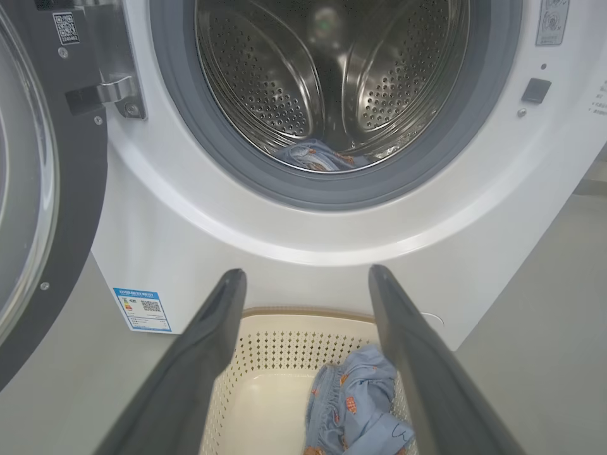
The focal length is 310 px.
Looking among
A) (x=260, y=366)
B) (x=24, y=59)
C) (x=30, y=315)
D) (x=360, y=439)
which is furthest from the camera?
(x=260, y=366)

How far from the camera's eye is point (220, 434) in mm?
422

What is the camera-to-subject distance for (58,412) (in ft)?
1.442

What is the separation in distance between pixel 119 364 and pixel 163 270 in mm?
202

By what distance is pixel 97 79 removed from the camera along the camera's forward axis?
25.4 centimetres

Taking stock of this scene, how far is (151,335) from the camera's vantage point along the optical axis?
54.6 cm

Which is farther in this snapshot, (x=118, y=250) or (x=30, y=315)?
(x=118, y=250)

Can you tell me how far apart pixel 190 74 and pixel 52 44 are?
10.6 cm

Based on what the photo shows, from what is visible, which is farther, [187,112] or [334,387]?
[334,387]

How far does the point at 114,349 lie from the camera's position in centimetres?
52.0

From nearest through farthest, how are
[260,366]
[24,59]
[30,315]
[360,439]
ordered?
[24,59]
[30,315]
[360,439]
[260,366]

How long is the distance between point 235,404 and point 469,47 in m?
0.540

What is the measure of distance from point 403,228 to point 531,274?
58.8cm

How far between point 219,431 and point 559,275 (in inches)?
33.57

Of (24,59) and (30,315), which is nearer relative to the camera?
(24,59)

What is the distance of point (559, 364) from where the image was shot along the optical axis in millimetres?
561

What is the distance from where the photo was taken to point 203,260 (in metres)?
0.414

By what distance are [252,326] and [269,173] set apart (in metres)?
0.230

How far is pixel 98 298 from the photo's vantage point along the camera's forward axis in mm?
593

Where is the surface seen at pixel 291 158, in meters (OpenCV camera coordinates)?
(-0.014, -0.083, 0.384)

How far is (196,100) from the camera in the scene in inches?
11.98

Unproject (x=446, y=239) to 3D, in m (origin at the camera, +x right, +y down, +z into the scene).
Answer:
(0.178, 0.016, 0.384)

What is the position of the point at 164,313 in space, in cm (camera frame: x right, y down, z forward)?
(-21.3, 13.3, 48.8)
